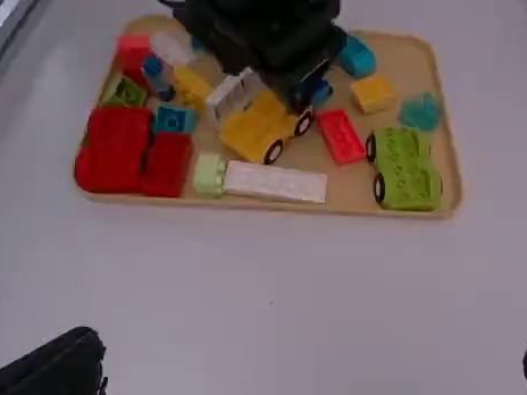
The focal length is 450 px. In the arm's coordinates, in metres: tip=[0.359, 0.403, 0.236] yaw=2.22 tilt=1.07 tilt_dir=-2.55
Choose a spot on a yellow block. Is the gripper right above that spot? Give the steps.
Yellow block: pixel (374, 91)
Where the gripper would land: below the image
Error right in the image ~ 0.091 m
Error up in the image ~ 0.345 m
Image right, in the arm's axes = (cos(yaw), sin(yaw)) = (cos(2.22), sin(2.22)) = (-0.605, 0.797)
Image up, in the arm's axes = (-sin(yaw), cos(yaw)) = (-0.797, -0.605)
Move = error right * image right + error up * image up = 0.091 * (-0.605, 0.797) + 0.345 * (-0.797, -0.605) = (-0.330, -0.136) m
New position = tip + move = (0.359, 0.403) + (-0.330, -0.136) = (0.029, 0.267) m
Distance to move = sqrt((-0.330)**2 + (-0.136)**2) = 0.357 m
Lined up (within 0.02 m)? 0.357 >= 0.02, so no
